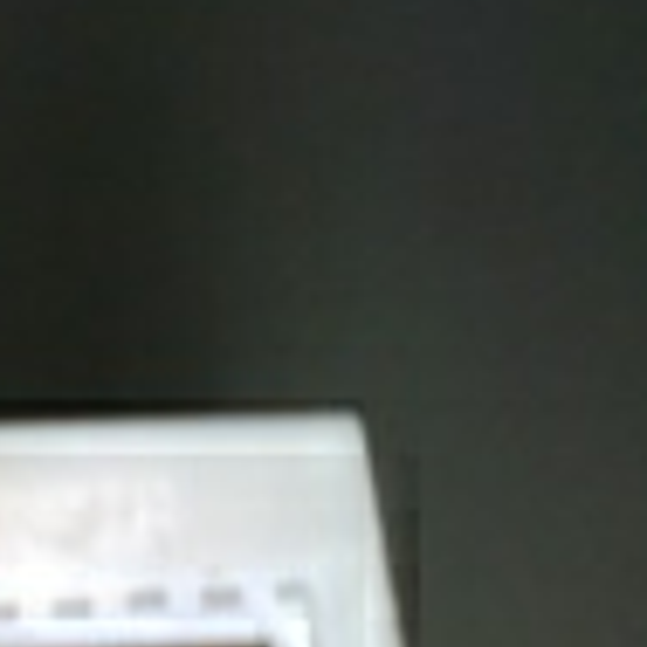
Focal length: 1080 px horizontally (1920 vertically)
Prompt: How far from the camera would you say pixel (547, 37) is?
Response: Approximately 13.5 centimeters

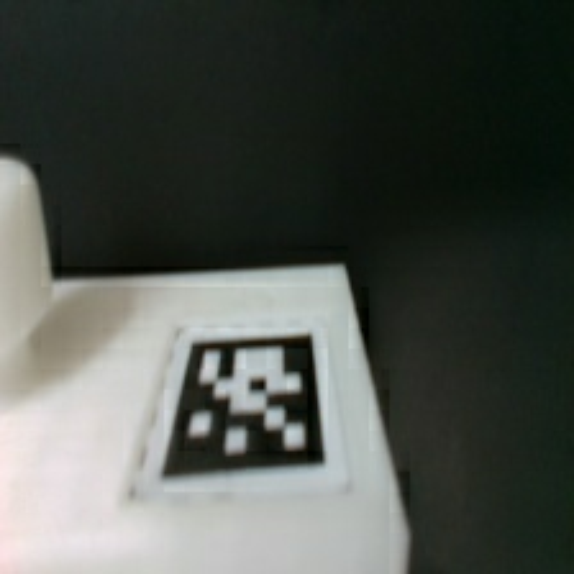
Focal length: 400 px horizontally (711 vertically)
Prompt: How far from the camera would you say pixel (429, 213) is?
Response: Approximately 8.6 centimeters

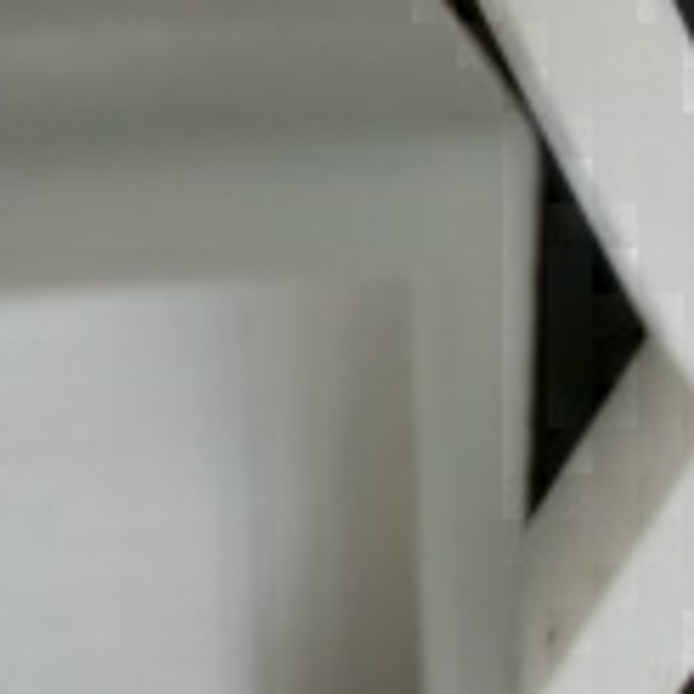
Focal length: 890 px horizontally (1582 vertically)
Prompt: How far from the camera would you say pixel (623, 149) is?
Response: Approximately 15.4 centimeters

